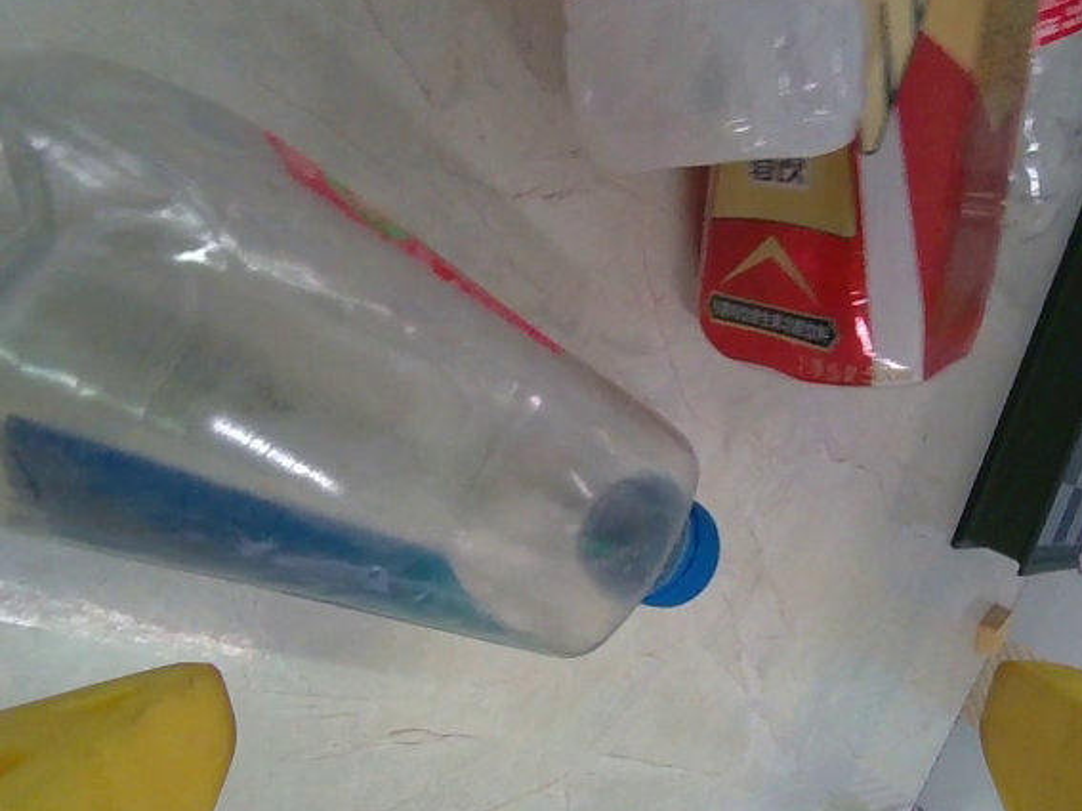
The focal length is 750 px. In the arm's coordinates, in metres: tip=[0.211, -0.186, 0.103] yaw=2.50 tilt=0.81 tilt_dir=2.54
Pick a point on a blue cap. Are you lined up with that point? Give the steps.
Blue cap: at (693, 571)
Where the gripper would land if lowered vertically: (450, 593)
Error right in the image ≈ 0.073 m
Error up in the image ≈ -0.038 m, ignoring height (the point only appears above the landing spot because of the viewpoint)
Image right, in the arm's axes = (cos(yaw), sin(yaw)) = (cos(2.50), sin(2.50)) = (-0.801, 0.598)
Image up, in the arm's axes = (-sin(yaw), cos(yaw)) = (-0.598, -0.801)
Move = error right × image right + error up × image up = 0.073 × (-0.801, 0.598) + (-0.038) × (-0.598, -0.801) = (-0.036, 0.074) m
Target = tip + move = (0.211, -0.186) + (-0.036, 0.074) = (0.175, -0.112) m
Distance to move = √((-0.036)² + 0.074²) = 0.082 m
Lined up (within 0.02 m)? 0.082 ≥ 0.02, so no
